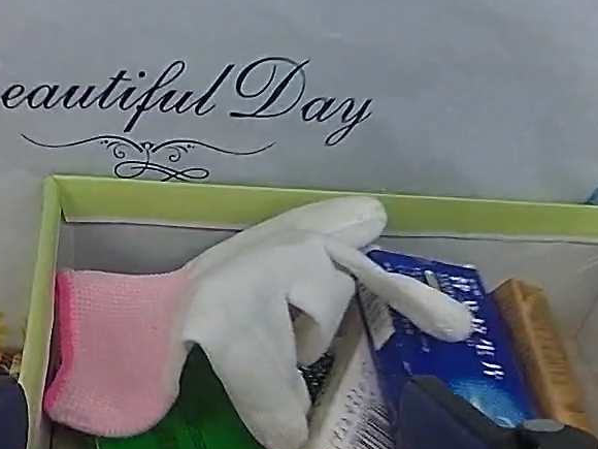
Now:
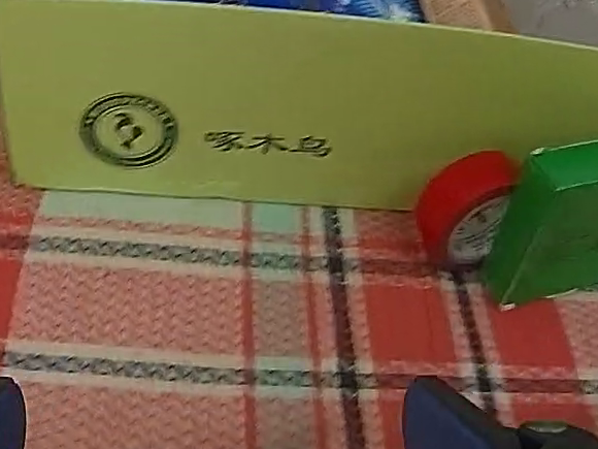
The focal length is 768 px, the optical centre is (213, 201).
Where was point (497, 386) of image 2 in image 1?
out of view
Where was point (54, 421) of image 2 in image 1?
out of view
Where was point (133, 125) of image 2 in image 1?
out of view
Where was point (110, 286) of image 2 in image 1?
out of view
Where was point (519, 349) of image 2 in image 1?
out of view
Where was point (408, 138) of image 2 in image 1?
out of view
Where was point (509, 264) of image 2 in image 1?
out of view
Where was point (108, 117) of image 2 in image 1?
out of view
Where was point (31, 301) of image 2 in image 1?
out of view
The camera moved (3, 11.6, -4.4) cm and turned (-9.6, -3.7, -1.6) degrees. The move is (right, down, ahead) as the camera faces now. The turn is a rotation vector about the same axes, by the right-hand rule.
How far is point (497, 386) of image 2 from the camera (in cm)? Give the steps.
Match in image 1: out of view, so can't triangulate
Depth ≈ 25.0 cm
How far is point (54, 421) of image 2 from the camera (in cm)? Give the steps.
Match in image 1: out of view, so can't triangulate
Depth ≈ 22.6 cm
